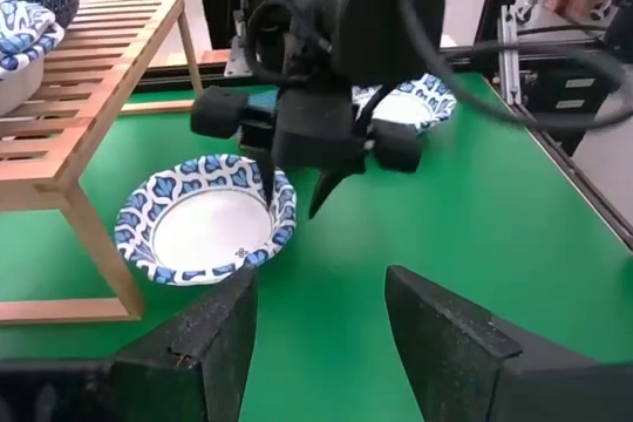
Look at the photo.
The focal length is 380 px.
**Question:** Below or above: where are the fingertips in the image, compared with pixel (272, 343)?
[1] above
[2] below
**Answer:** [1]

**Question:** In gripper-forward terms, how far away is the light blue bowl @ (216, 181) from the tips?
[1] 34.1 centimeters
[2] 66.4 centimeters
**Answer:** [1]

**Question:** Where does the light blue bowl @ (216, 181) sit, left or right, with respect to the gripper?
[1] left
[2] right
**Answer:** [1]

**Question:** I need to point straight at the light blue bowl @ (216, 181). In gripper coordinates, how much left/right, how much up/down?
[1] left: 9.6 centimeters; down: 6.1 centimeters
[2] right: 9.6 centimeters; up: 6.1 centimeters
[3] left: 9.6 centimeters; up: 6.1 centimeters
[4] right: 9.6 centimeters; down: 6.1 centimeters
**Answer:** [1]

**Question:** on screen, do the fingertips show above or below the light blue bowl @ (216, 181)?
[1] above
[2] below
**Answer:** [2]

